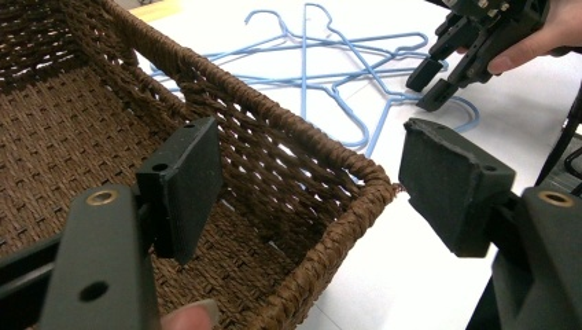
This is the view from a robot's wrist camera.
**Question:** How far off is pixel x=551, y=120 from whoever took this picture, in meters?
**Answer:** ~0.350 meters

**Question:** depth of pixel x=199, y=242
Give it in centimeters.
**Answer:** ~21.7 centimeters

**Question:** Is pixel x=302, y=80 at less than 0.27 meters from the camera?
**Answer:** No

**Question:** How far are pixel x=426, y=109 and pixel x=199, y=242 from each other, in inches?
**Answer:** ~10.9 inches

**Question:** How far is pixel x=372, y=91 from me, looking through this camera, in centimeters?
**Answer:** ~35.9 centimeters

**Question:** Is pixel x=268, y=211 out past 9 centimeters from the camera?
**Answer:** Yes

